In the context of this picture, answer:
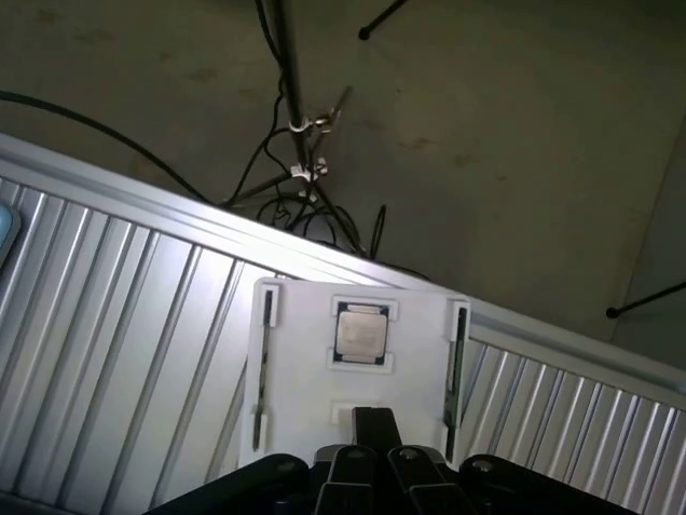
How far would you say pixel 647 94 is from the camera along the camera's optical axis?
53.85 inches

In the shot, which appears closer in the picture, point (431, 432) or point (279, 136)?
point (431, 432)

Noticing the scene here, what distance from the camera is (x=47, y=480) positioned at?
36.7 cm

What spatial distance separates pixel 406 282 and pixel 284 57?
0.23 meters

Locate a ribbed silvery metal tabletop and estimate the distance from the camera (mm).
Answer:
[118, 355], 376 mm

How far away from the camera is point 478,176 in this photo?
50.93 inches

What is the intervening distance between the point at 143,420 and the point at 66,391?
0.07 m

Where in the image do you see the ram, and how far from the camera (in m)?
(457, 366), 0.368 m

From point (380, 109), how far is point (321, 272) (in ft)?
3.30

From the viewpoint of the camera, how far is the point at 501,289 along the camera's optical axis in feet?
4.20

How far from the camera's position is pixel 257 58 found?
1254 millimetres

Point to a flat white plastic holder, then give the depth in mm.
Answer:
(305, 377), 378 mm

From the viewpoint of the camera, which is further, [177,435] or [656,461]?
[656,461]

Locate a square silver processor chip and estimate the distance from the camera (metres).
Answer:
(362, 331), 0.370 metres

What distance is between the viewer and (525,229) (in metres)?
1.30

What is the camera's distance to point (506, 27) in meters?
1.33

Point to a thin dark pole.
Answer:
(288, 67)

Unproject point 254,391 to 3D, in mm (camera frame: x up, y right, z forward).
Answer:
(-119, -79, 375)

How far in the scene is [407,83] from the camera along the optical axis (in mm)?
1289

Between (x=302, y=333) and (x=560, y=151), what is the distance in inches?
49.29

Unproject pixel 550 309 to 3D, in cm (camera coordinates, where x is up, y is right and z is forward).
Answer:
(-15.9, 63.6, 129.2)

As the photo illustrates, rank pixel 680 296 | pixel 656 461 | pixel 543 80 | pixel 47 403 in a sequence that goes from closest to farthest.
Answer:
1. pixel 47 403
2. pixel 656 461
3. pixel 680 296
4. pixel 543 80
